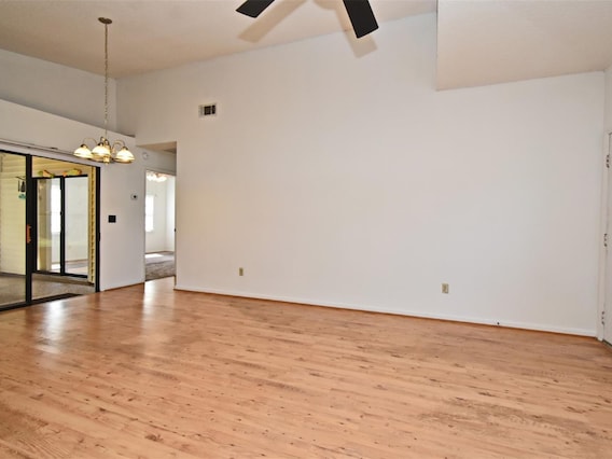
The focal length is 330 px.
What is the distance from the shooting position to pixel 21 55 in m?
5.58

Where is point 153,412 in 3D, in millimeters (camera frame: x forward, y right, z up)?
(2222, -996, -1197)

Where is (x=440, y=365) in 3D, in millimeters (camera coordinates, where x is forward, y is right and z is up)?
(2909, 1196, -1211)

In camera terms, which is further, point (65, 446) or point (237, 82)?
point (237, 82)

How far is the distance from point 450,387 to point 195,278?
4.60m

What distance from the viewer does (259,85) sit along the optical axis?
5378 millimetres

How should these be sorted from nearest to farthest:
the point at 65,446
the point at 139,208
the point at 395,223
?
the point at 65,446 → the point at 395,223 → the point at 139,208

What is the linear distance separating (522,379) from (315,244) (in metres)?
3.02

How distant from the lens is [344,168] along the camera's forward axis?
4.76m

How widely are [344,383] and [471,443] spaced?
979mm

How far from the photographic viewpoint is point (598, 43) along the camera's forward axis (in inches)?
117

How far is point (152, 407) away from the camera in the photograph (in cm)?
227

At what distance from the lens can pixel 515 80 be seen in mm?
3825

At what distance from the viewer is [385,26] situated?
4.48m

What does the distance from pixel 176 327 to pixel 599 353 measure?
177 inches

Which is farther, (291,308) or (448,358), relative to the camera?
(291,308)

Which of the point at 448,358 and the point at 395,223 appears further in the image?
the point at 395,223

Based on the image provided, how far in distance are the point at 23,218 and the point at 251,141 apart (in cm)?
358

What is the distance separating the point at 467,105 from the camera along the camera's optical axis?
161 inches

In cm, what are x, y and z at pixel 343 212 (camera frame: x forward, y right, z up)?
(478, 54, 24)

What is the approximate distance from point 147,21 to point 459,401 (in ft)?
18.8

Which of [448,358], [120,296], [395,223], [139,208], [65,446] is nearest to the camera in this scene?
[65,446]

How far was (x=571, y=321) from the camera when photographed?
369 cm
